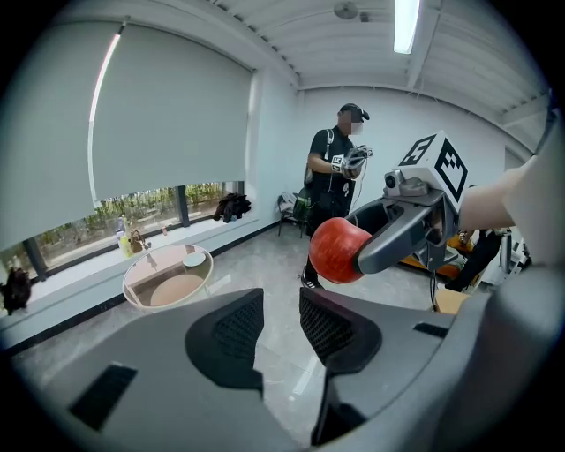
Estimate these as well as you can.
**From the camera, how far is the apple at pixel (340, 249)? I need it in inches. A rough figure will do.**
around 4 inches

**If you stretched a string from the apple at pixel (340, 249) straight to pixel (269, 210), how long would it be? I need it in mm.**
around 2423 millimetres

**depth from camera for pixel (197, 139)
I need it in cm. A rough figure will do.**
around 123 centimetres

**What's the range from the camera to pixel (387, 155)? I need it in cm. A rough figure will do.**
around 179 centimetres

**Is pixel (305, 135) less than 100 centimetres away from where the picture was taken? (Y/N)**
N

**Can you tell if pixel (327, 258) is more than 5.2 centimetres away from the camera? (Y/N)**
Y

